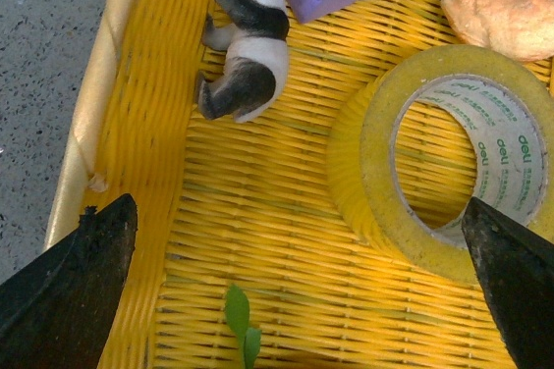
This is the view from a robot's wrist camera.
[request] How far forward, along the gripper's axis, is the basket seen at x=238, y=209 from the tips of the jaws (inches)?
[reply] Approximately 3.1 in
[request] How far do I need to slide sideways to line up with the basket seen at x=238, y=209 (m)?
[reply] Left 0.022 m
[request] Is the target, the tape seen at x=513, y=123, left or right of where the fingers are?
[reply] Right
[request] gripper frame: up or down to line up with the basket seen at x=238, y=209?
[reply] Down
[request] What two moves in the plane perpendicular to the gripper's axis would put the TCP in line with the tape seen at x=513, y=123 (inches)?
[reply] Right 4.7 in / down 1.0 in
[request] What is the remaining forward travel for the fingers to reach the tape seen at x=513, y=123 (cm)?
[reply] Approximately 9.6 cm
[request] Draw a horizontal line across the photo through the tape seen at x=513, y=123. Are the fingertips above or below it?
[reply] Below
